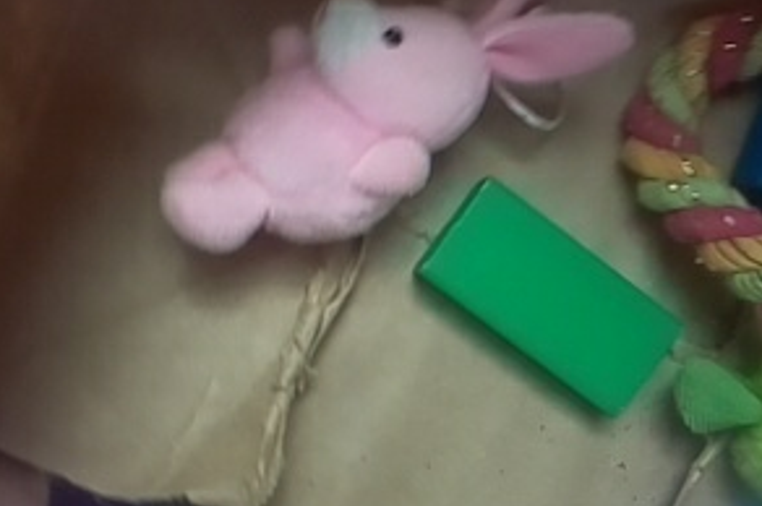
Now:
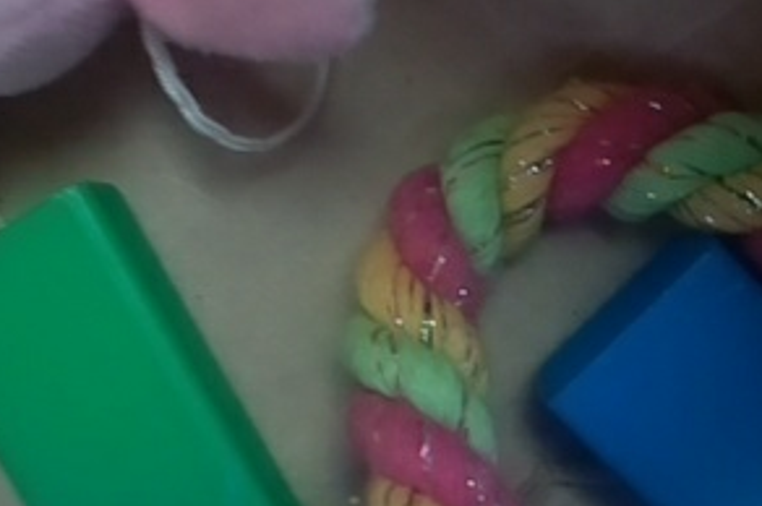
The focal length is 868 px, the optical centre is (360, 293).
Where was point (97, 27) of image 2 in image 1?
[485, 95]
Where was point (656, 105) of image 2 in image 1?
[746, 19]
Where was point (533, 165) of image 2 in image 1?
[696, 73]
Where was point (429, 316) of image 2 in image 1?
[687, 162]
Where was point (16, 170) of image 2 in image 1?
[420, 196]
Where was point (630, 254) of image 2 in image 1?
[754, 97]
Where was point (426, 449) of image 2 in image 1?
[727, 217]
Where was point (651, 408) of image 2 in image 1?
out of view
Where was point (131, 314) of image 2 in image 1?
[541, 228]
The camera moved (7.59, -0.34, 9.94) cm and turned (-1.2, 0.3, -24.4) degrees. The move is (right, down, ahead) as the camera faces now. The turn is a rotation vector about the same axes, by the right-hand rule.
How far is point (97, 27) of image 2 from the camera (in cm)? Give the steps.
Match in image 1: (485, 95)
Lens distortion: small
With the camera's turn undone = (485, 95) rotated by (1.2, -0.3, 24.4) degrees = (556, 145)
Parallax in x = 556 − 97 = 459 px
Pixels from centre = 556 − 360 = 196 px
Depth = (focal length × move right − pixels from centre × move ahead) / parallax = (868 × 7.59 − 196 × 9.94) / 459 = (6588.12 − 1948.24) / 459 = 4639.88 / 459 = 10.1 cm
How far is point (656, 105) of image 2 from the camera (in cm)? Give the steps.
Match in image 1: (746, 19)
Lens distortion: too large to triangulate
Estimated depth ≈ 10.6 cm
